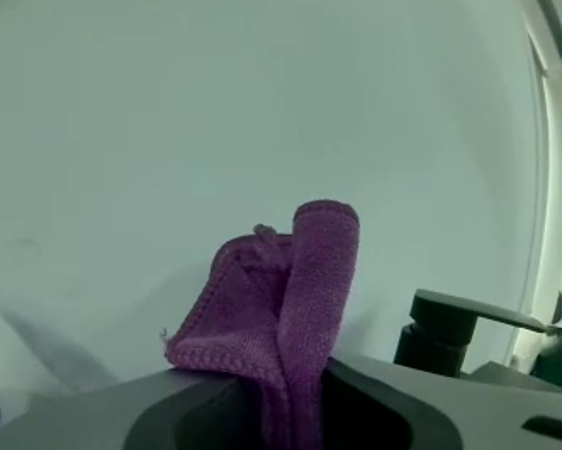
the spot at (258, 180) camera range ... 15.3 cm
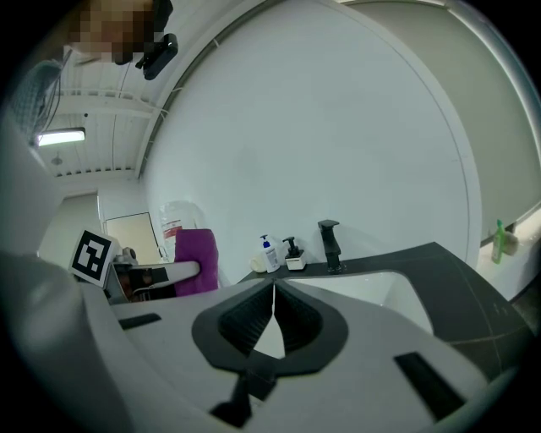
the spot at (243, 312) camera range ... 6.5 cm
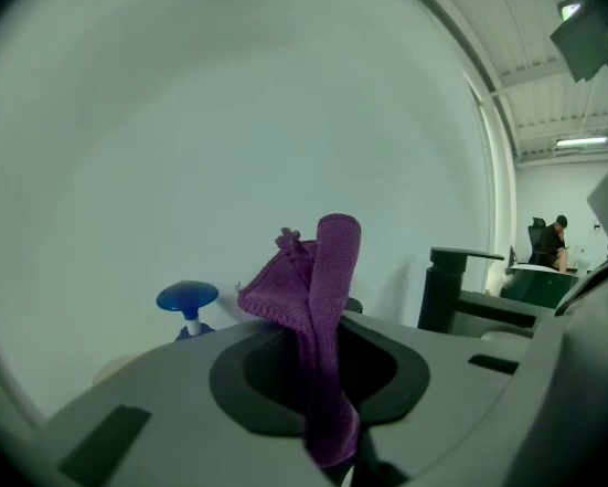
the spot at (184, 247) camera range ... 12.1 cm
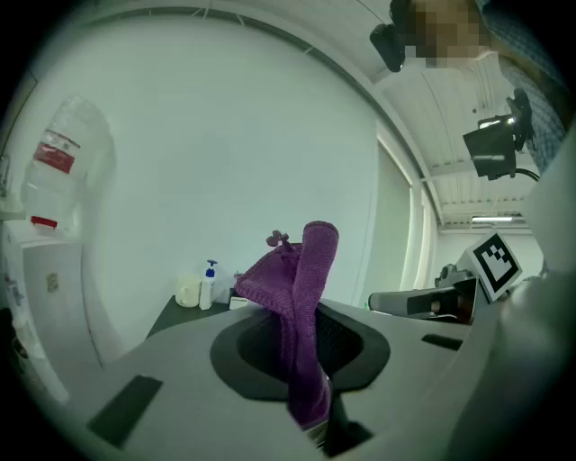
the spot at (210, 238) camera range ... 47.7 cm
